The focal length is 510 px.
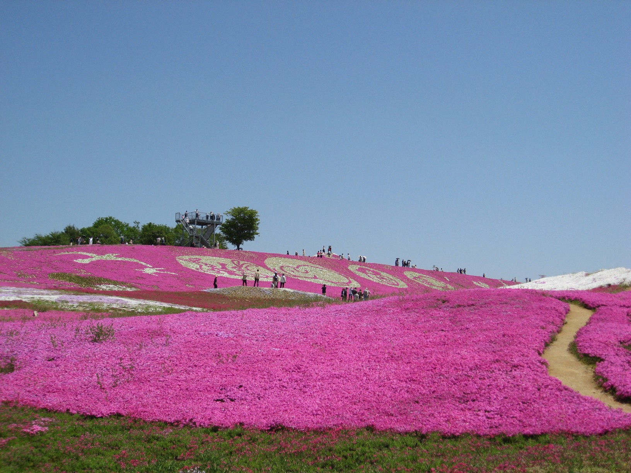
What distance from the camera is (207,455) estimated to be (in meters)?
10.7

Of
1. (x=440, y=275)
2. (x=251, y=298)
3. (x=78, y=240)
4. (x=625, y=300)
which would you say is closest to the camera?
(x=625, y=300)

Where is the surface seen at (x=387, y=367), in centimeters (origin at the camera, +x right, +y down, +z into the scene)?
(219, 399, 1548)

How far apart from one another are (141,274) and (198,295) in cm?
1010

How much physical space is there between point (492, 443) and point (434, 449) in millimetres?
1282

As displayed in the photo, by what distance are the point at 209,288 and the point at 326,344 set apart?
2304 centimetres

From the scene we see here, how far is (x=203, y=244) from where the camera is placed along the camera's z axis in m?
69.9

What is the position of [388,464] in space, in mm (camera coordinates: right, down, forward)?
(1423, 4451, 9953)

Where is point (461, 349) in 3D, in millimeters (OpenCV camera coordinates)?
(4618, 3566, 16125)

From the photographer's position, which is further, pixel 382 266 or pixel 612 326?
pixel 382 266

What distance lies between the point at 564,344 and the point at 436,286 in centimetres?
4853

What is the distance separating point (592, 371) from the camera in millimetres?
14227

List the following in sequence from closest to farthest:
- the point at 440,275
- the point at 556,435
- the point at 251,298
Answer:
the point at 556,435 < the point at 251,298 < the point at 440,275

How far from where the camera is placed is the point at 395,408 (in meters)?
12.7

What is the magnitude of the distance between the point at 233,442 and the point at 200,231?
5916 centimetres

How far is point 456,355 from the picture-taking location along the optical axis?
1554 centimetres

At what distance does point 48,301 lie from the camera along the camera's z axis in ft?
88.8

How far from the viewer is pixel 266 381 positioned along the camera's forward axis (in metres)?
14.7

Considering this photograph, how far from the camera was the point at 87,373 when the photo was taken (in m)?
14.9

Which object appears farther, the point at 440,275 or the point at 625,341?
the point at 440,275

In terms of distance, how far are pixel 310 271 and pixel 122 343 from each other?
4176cm

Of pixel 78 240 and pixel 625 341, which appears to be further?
pixel 78 240

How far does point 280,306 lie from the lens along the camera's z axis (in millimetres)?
28328
